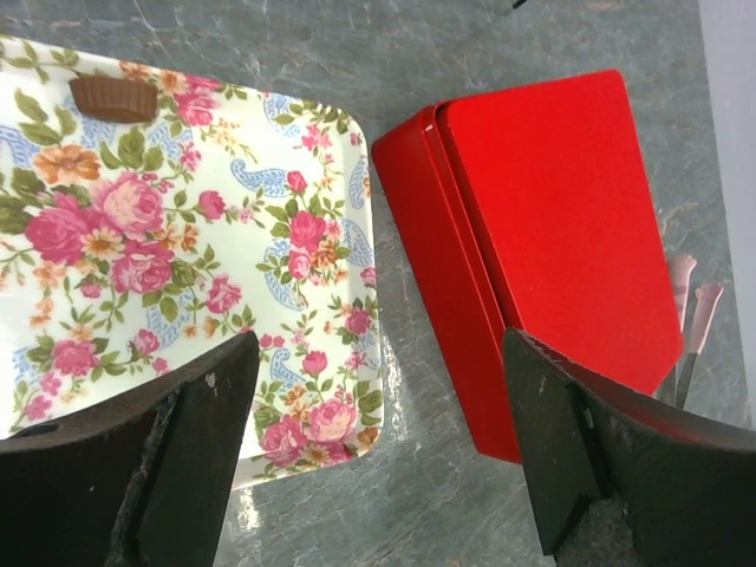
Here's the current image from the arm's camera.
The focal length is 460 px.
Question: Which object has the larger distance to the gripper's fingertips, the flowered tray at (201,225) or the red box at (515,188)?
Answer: The red box.

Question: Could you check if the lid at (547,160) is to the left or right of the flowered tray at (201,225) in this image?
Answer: Right.

